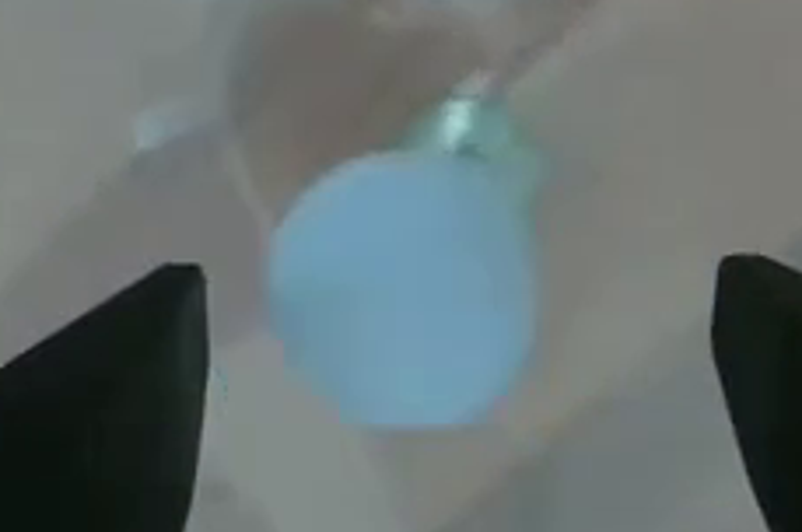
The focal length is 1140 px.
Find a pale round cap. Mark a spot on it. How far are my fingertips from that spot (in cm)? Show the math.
Where the fingertips would meet: pixel (455, 310), depth ≈ 11.0 cm
Pale round cap: pixel (404, 302), depth ≈ 10.5 cm
Forward = object depth − fingertip depth = 10.5 − 11.0 = -0.5 cm
Right of the fingertips ≈ -0.5 cm
Down from the fingertips ≈ -0.1 cm
Distance = √(forward² + right² + down²) = √((-0.5)² + (-0.5)² + (-0.1)²) = 0.7 cm
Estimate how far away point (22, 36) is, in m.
0.181
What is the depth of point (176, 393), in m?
0.095
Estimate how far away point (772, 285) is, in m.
0.097
